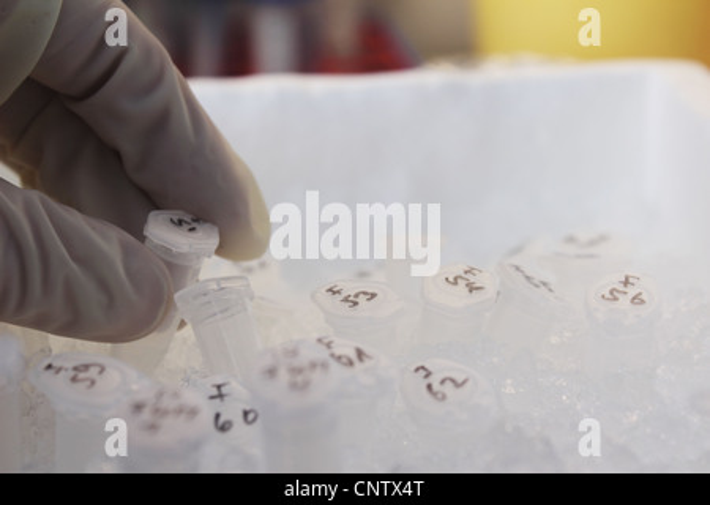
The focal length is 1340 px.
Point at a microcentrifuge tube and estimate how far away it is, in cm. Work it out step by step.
Position in the image: (182, 269)
Edges: (142, 371), (190, 215)
Span in pixels = √((190 - 142)² + (371 - 215)²) = 163 px
Actual span ≈ 2.8 cm
Depth = focal length × actual span / span in pixels = 1340 × 2.8 / 163 = 23.0 cm
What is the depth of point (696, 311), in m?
0.249
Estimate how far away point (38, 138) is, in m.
0.245
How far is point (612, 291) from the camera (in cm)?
23.1
